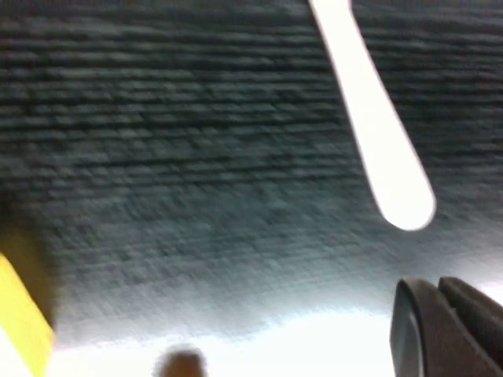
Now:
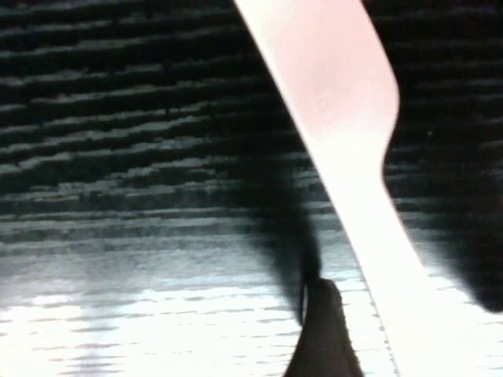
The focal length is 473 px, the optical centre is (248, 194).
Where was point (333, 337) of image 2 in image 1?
on the gripper
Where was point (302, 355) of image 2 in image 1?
on the gripper
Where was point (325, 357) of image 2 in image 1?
on the gripper
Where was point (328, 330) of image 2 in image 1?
on the gripper
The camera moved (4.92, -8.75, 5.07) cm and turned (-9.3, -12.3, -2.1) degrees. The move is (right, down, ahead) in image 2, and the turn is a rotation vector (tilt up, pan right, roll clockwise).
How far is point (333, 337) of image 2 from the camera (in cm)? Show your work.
In image 1: it moves with the camera, so can't triangulate
Estimated depth ≈ 8.5 cm
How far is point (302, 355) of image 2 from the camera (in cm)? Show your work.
In image 1: it moves with the camera, so can't triangulate
Estimated depth ≈ 7.8 cm
